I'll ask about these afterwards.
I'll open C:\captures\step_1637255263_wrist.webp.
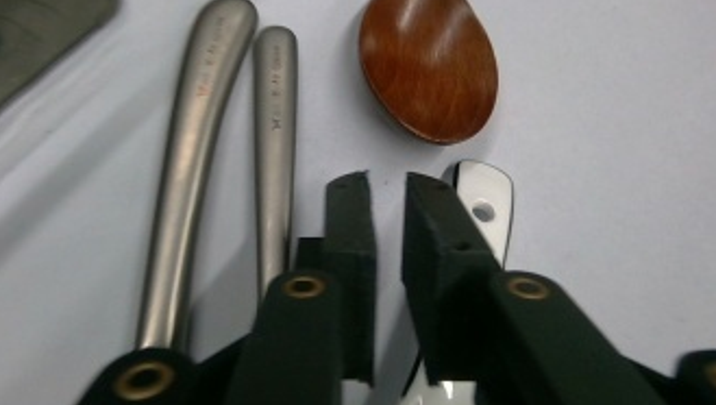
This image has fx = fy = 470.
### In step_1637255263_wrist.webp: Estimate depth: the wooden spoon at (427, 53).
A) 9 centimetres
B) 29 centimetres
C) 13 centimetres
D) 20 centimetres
C

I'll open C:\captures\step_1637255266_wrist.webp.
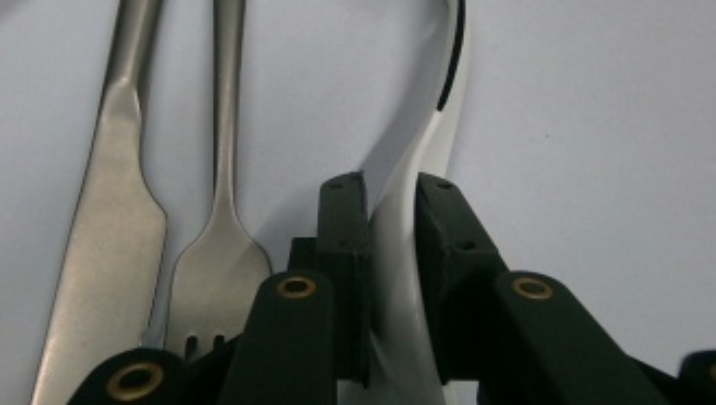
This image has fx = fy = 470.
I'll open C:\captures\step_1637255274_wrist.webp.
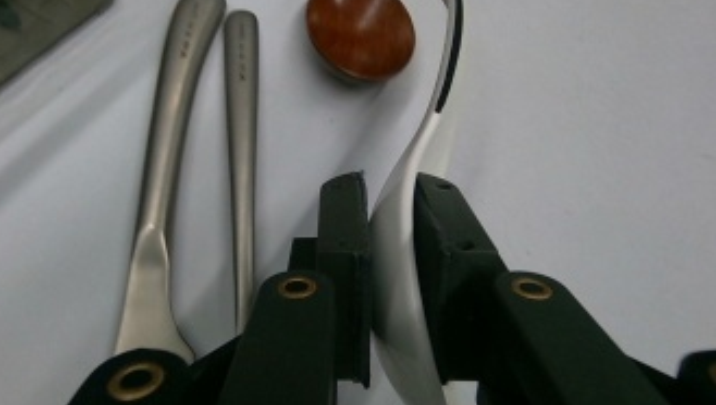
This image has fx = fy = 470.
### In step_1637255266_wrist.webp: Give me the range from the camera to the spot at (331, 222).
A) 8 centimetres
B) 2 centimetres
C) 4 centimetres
A

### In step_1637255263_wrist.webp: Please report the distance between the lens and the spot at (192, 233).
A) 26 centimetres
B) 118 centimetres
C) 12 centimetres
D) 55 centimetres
C

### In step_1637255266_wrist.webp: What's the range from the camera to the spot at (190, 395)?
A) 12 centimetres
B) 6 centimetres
B

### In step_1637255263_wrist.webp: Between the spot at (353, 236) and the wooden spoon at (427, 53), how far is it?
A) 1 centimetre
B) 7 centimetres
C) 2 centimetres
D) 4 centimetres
B

